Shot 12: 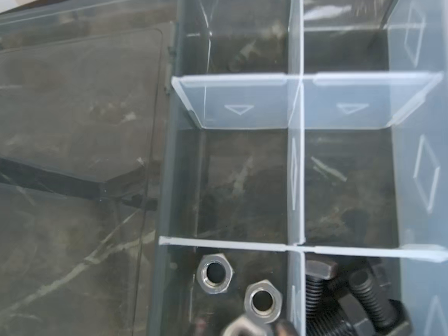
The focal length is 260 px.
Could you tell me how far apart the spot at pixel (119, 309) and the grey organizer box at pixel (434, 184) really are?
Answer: roughly 19.1 cm
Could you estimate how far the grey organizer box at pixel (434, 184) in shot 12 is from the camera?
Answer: roughly 11.3 cm
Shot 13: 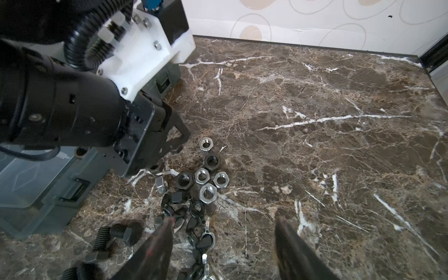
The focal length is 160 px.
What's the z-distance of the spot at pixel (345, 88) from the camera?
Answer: roughly 30.9 cm
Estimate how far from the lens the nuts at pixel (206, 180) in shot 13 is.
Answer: roughly 22.3 cm
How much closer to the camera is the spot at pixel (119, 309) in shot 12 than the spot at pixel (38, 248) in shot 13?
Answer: 2.8 cm
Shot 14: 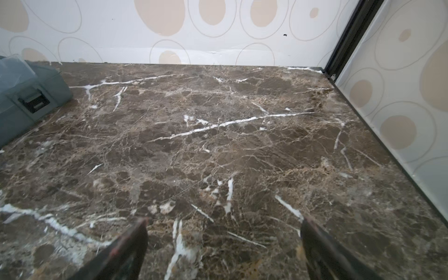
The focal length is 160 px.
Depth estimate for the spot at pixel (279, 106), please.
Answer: roughly 28.6 cm
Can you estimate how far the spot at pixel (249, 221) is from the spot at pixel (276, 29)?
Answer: roughly 39.1 cm
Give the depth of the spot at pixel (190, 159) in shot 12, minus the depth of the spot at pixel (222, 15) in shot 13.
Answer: -20.9 cm
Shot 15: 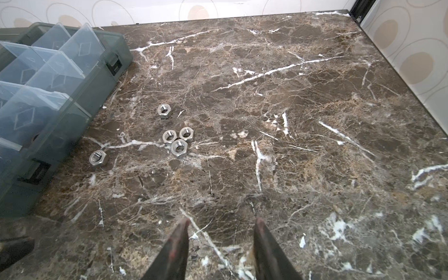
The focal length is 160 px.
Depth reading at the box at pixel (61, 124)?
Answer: roughly 21.7 cm
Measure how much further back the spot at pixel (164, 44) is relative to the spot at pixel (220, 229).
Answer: roughly 15.7 cm
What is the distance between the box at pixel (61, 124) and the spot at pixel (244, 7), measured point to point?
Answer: roughly 46.1 cm
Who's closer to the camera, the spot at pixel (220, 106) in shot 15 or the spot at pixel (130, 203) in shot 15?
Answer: the spot at pixel (130, 203) in shot 15
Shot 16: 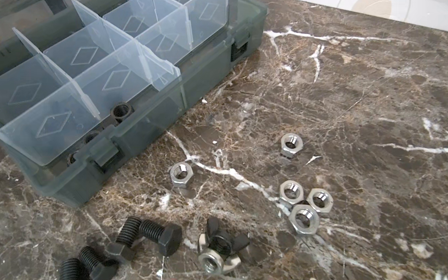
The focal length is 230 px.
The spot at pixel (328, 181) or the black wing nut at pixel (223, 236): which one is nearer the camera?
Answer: the black wing nut at pixel (223, 236)
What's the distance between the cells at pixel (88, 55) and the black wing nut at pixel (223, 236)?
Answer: roughly 24.7 cm
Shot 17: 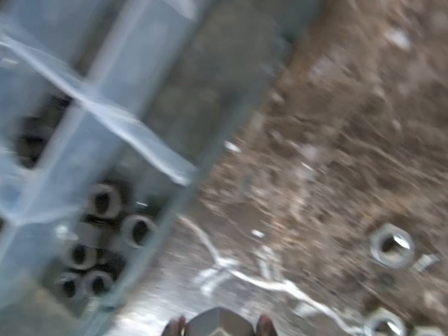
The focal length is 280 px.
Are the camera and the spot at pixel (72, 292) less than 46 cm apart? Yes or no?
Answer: yes
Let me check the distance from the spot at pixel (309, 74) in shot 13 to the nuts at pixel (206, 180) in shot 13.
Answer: roughly 28.8 cm
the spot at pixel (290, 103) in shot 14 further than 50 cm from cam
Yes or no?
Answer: no
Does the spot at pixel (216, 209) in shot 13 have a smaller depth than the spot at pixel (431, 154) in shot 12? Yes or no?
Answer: no
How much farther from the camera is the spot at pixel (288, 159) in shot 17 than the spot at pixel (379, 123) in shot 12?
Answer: 2.6 cm
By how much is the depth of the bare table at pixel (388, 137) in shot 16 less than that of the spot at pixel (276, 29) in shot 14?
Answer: 11.8 cm
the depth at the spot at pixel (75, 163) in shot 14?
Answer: roughly 20.1 cm
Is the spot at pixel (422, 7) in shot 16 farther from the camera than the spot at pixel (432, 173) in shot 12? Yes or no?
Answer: yes
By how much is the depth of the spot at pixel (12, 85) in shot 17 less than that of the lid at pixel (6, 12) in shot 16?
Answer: 21.9 cm
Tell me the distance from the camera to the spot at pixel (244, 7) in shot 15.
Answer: roughly 42.3 cm
